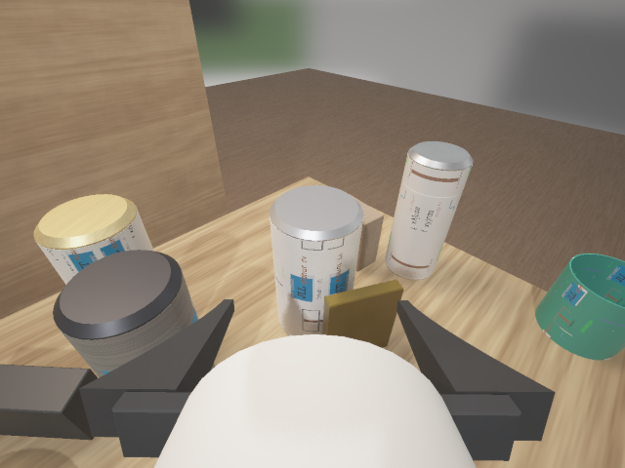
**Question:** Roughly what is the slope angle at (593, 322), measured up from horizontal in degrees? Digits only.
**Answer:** 90

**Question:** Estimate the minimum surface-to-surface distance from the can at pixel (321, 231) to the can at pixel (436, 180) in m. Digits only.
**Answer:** 0.07

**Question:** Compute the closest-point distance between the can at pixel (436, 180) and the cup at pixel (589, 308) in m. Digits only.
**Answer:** 0.10

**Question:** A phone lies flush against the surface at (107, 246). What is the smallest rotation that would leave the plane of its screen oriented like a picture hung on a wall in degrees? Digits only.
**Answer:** 0

